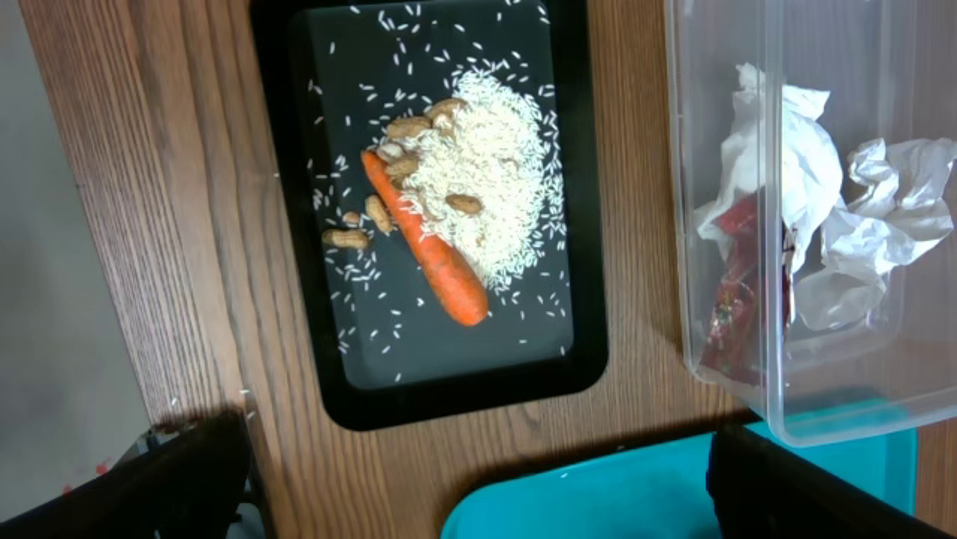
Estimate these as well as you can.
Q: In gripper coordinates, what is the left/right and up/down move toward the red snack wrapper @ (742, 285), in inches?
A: The gripper should go 6.6 in right and 2.8 in down.
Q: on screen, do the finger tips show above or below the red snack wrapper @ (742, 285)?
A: The finger tips appear below the red snack wrapper @ (742, 285) in the camera image.
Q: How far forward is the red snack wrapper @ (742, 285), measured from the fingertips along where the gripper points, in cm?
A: It's 20.2 cm.
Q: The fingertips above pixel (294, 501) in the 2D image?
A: Yes.
